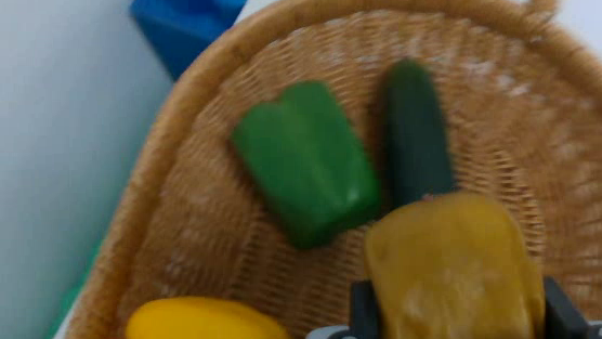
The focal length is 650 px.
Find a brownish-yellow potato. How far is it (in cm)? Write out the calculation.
Position in the image: (456, 298)
Opposite edges: (381, 311), (543, 298)
Apparent span = √((543 - 381)² + (311 - 298)²) = 163 px
Actual span ≈ 4.2 cm
Depth = focal length · actual span / apparent span = 650 · 4.2 / 163 = 16.7 cm
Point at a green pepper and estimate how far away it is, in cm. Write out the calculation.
Position in the image: (305, 161)
Opposite edges: (273, 101), (345, 231)
Apparent span = √((345 - 273)² + (231 - 101)²) = 149 px
Actual span ≈ 8.1 cm
Depth = focal length · actual span / apparent span = 650 · 8.1 / 149 = 35.3 cm
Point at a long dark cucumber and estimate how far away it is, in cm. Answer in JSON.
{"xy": [417, 135], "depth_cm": 36.1}
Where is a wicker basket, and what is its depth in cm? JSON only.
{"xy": [563, 119], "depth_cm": 36.4}
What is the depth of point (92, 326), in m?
0.32
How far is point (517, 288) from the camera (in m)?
0.17
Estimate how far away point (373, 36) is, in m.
0.38
